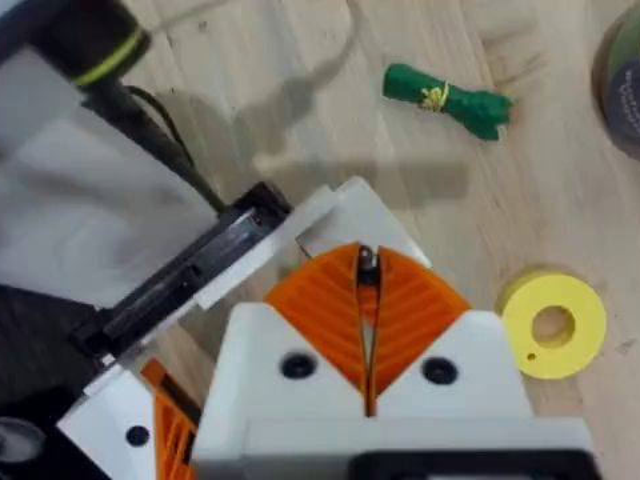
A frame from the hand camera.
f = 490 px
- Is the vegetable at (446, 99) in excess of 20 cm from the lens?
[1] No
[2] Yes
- 2
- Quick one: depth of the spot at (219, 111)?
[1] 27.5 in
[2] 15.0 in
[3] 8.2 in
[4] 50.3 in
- 2
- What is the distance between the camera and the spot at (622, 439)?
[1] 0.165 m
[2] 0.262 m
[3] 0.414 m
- 3
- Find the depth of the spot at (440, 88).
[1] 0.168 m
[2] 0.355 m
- 2
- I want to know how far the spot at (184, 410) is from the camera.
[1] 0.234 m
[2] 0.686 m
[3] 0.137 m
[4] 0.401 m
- 1
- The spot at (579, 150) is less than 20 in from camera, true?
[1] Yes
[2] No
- 1
